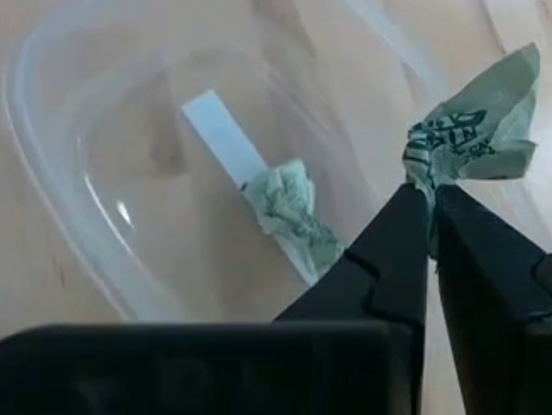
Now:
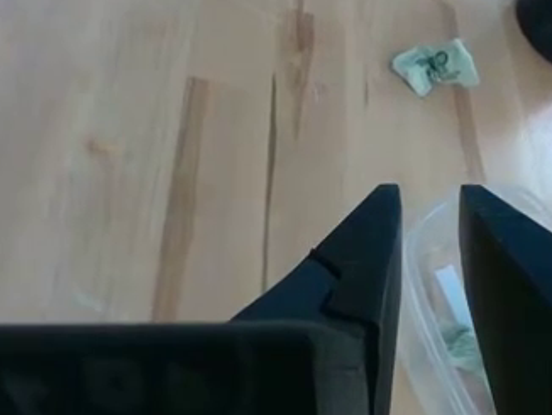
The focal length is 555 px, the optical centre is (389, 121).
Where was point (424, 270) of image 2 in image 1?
[154, 103]
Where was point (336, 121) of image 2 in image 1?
out of view
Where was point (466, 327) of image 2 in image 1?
[245, 180]
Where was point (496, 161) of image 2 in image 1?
out of view
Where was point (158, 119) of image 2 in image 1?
out of view
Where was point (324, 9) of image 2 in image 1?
out of view
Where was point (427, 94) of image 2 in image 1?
out of view
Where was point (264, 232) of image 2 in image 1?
out of view
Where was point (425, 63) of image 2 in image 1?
out of view
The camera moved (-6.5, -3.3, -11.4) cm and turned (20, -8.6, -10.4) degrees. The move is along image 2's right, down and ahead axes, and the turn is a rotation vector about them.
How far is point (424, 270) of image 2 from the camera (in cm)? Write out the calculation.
Same point in image 1: (154, 103)
Lens distortion: small
With the camera's turn undone = (154, 103) rotated by (-20, 8.6, 10.4) degrees = (230, 263)
Disparity in x = 230 − 424 = -194 px
Pixels from centre = 230 − 389 = -159 px
Depth = (focal length × move right − pixels from centre × move ahead) ÷ disparity = (555 × (-6.5) − (-159) × (-11.4)) ÷ (-194) = (-3607.5 − 1812.6) ÷ (-194) = -5420.1 ÷ (-194) = 27.9 cm
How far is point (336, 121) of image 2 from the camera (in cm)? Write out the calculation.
Same point in image 1: out of view, so can't triangulate
Estimated depth ≈ 30.5 cm
